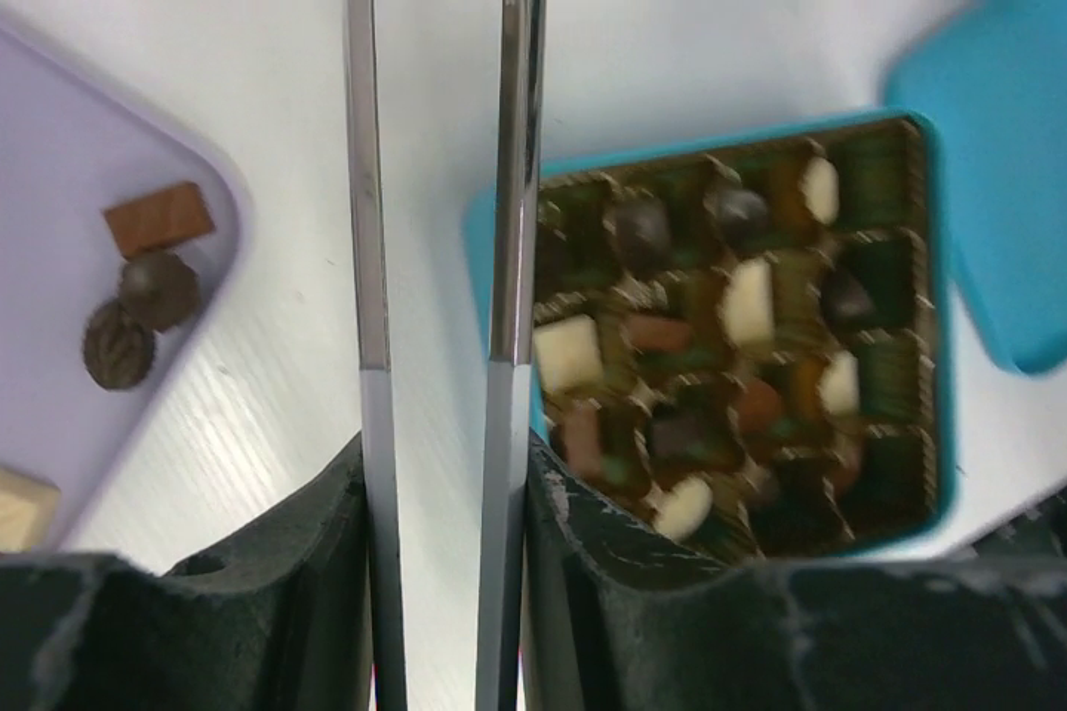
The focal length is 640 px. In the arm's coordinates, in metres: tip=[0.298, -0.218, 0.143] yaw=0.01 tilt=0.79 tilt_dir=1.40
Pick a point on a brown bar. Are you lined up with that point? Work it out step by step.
Brown bar: pixel (156, 221)
Where the gripper would land if lowered vertically: (398, 370)
Offset right in the picture ≈ -0.089 m
Offset up in the picture ≈ 0.061 m
Picture right, in the arm's axes = (cos(yaw), sin(yaw)) = (cos(0.01), sin(0.01)) = (1.000, 0.010)
Picture up, in the arm's axes = (-sin(yaw), cos(yaw)) = (-0.010, 1.000)
Move = offset right * picture right + offset up * picture up = -0.089 * (1.000, 0.010) + 0.061 * (-0.010, 1.000) = (-0.090, 0.060) m
Goal = tip + move = (0.298, -0.218) + (-0.090, 0.060) = (0.208, -0.158) m
Distance to move = sqrt((-0.090)^2 + 0.060^2) = 0.108 m
Lined up (within 0.02 m)? 0.108 >= 0.02, so no
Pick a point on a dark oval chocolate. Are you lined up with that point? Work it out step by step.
Dark oval chocolate: pixel (120, 348)
Where the gripper would land if lowered vertically: (398, 370)
Offset right in the picture ≈ -0.105 m
Offset up in the picture ≈ 0.014 m
Picture right, in the arm's axes = (cos(yaw), sin(yaw)) = (cos(0.01), sin(0.01)) = (1.000, 0.010)
Picture up, in the arm's axes = (-sin(yaw), cos(yaw)) = (-0.010, 1.000)
Move = offset right * picture right + offset up * picture up = -0.105 * (1.000, 0.010) + 0.014 * (-0.010, 1.000) = (-0.105, 0.013) m
Goal = tip + move = (0.298, -0.218) + (-0.105, 0.013) = (0.193, -0.205) m
Distance to move = sqrt((-0.105)^2 + 0.013^2) = 0.106 m
Lined up (within 0.02 m)? 0.106 >= 0.02, so no
